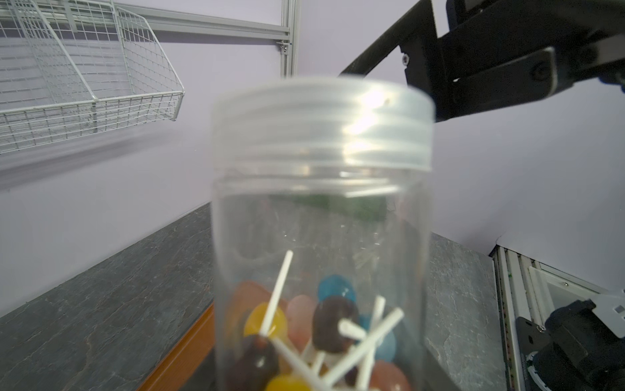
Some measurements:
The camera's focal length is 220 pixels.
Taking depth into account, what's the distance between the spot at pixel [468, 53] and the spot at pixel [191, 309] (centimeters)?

47.0 centimeters

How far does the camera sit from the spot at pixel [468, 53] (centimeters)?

10.8 centimeters

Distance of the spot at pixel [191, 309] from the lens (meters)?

0.388 meters

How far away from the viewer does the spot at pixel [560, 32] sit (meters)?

0.079 meters

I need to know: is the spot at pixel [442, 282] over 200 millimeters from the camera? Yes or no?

yes

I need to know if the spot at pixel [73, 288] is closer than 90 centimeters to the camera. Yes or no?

yes

